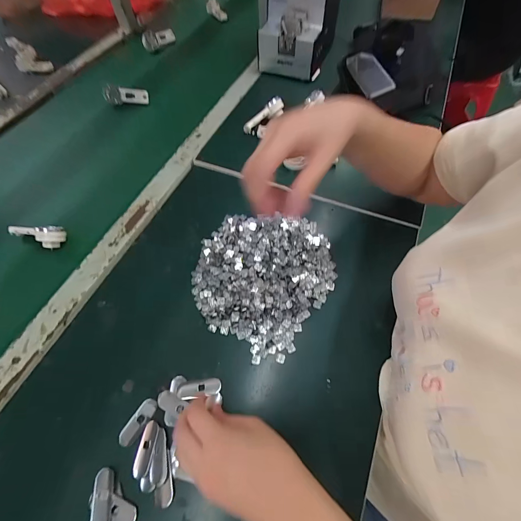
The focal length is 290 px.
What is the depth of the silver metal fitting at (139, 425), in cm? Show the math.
Edges: (155, 400), (119, 445)
True size: about 6.3 cm
Apparent size = sqrt((155 - 119)^2 + (445 - 400)^2) = 58 px
Distance = focal length * true size / apparent size = 290 * 6.3 / 58 = 31.5 cm
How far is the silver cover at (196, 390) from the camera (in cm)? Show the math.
Edges: (177, 390), (221, 387)
True size: about 5.2 cm
Apparent size = sqrt((221 - 177)^2 + (390 - 387)^2) = 44 px
Distance = focal length * true size / apparent size = 290 * 5.2 / 44 = 34.3 cm
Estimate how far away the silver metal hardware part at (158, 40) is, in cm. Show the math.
Edges: (141, 40), (175, 40)
True size: about 9.3 cm
Apparent size = 175 - 141 = 34 px
Distance = focal length * true size / apparent size = 290 * 9.3 / 34 = 79.3 cm
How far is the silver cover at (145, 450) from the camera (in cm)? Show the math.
Edges: (153, 420), (136, 479)
True size: about 6.5 cm
Apparent size = sqrt((153 - 136)^2 + (479 - 420)^2) = 61 px
Distance = focal length * true size / apparent size = 290 * 6.5 / 61 = 30.9 cm
